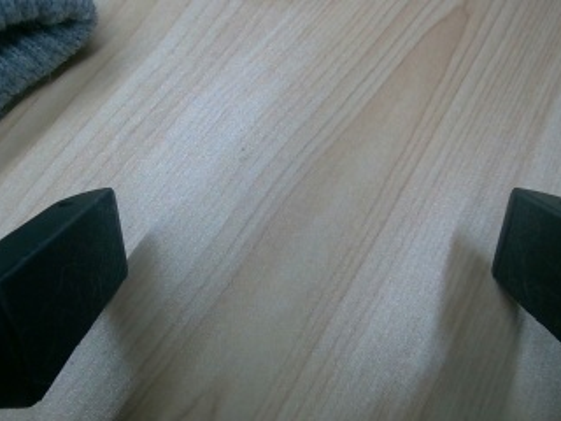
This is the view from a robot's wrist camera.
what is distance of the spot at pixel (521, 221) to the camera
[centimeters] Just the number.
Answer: 8
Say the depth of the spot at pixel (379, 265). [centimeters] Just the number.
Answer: 10
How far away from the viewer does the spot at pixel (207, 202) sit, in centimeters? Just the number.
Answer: 10
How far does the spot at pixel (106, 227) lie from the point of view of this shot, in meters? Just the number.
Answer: 0.08
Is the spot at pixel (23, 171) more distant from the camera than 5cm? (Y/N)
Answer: Y
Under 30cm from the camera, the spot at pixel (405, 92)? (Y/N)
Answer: Y
